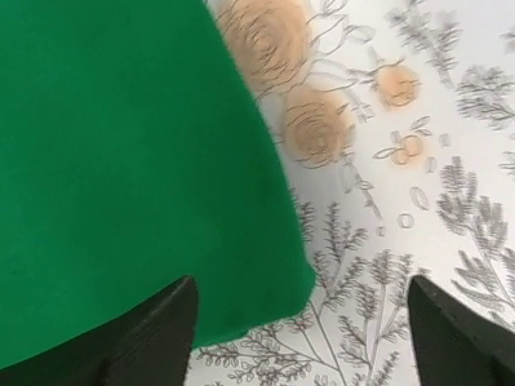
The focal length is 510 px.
camera-to-green cloth at [87, 160] distance: 0.181 m.
the green cloth at [87, 160] L-R distance from jaws: 0.078 m left.
